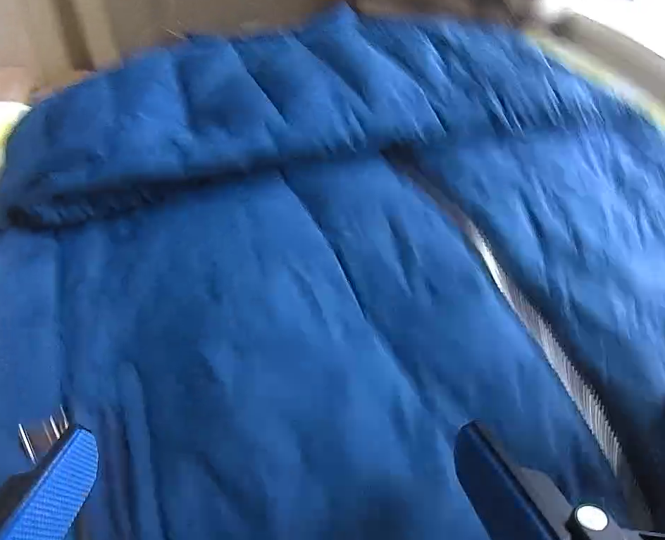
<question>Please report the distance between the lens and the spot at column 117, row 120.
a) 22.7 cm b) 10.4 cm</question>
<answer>a) 22.7 cm</answer>
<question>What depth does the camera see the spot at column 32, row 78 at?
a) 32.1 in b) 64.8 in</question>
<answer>a) 32.1 in</answer>
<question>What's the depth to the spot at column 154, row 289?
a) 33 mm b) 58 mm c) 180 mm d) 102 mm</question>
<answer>c) 180 mm</answer>
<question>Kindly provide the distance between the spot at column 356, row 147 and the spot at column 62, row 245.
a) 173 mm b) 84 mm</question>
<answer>a) 173 mm</answer>
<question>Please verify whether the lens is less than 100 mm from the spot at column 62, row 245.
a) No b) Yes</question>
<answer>a) No</answer>
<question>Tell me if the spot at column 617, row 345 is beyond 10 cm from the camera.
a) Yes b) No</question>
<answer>a) Yes</answer>
